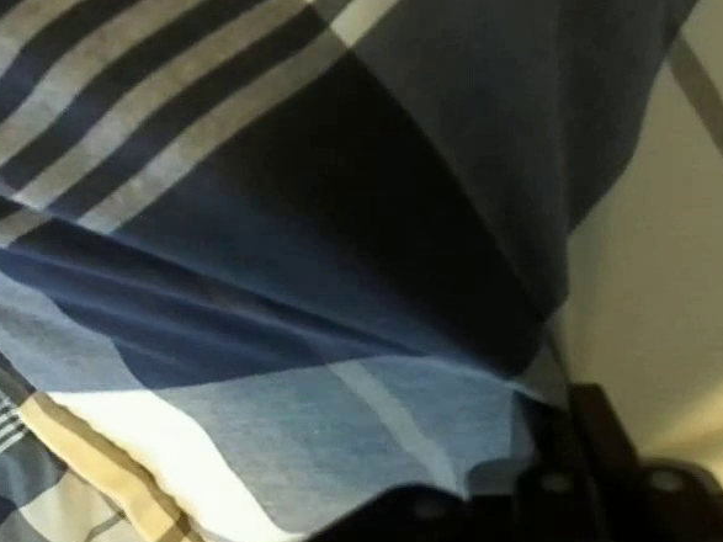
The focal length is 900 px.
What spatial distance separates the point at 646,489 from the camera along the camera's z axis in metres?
0.123

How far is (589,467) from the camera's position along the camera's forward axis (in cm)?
13.2

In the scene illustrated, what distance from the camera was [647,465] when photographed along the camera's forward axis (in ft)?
0.425

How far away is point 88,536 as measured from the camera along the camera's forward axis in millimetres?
908

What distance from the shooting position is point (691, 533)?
108mm

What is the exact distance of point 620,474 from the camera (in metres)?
0.128

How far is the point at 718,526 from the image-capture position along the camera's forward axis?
0.111 m
